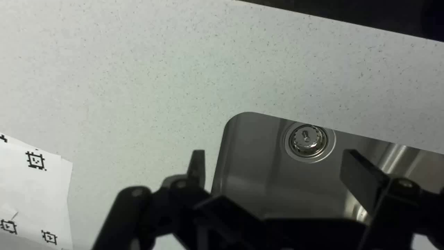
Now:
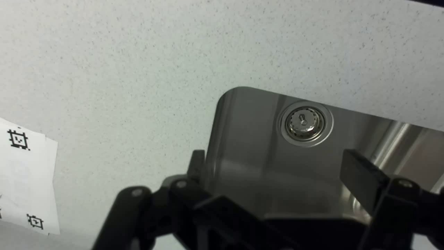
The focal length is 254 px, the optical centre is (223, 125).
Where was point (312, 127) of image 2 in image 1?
[315, 144]
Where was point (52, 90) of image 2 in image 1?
[68, 116]
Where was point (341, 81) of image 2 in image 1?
[342, 107]
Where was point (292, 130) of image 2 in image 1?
[296, 147]
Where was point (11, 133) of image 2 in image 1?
[29, 154]
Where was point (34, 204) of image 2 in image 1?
[49, 221]
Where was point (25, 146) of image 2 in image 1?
[41, 166]
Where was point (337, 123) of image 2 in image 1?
[339, 141]
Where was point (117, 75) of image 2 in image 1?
[130, 102]
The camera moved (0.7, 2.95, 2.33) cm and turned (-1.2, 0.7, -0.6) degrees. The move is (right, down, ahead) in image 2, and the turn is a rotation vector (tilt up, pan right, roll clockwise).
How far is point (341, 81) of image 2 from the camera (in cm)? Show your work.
In image 1: (342, 107)
Lens distortion: small
With the camera's turn undone = (342, 107) rotated by (1.2, -0.7, 0.6) degrees = (339, 103)
Disparity in y = 103 − 81 = 22 px
Pixels from centre = 103 − 125 = -22 px
Depth = (focal length × move down − pixels from centre × move ahead) ÷ disparity = (254 × 2.95 − (-22) × 2.33) ÷ 22 = (749.3 − (-51.26)) ÷ 22 = 800.56 ÷ 22 = 36.4 cm
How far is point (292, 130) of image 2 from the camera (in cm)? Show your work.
In image 1: (296, 147)
Lens distortion: small
With the camera's turn undone = (296, 147) rotated by (1.2, -0.7, 0.6) degrees = (292, 142)
Disparity in y = 142 − 130 = 12 px
Pixels from centre = 142 − 125 = 17 px
Depth = (focal length × move down − pixels from centre × move ahead) ÷ disparity = (254 × 2.95 − 17 × 2.33) ÷ 12 = (749.3 − 39.61) ÷ 12 = 709.69 ÷ 12 = 59.1 cm
